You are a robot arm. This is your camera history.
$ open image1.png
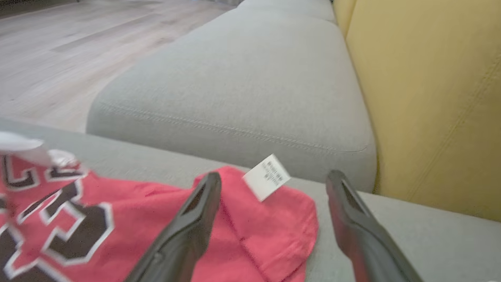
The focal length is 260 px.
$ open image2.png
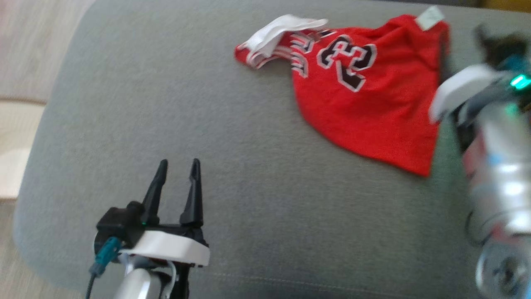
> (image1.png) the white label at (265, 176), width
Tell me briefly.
The estimated width of the white label at (265, 176) is 1.3 inches.
